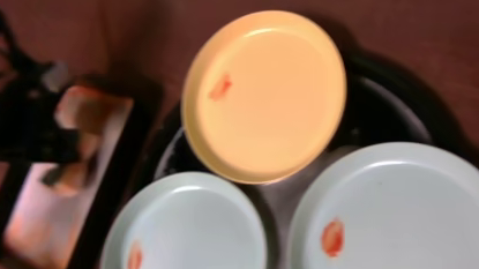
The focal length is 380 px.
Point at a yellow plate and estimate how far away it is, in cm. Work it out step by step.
Position in the image: (264, 86)
Opposite edges: (236, 180), (291, 13)
Size in the image = √((291 - 236)² + (180 - 13)²) = 176 px
Actual size ≈ 18.2 cm
Distance = focal length · actual size / size in the image = 380 · 18.2 / 176 = 39.3 cm
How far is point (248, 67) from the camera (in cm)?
41.6
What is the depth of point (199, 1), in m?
0.511
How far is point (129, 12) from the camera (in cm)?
56.4
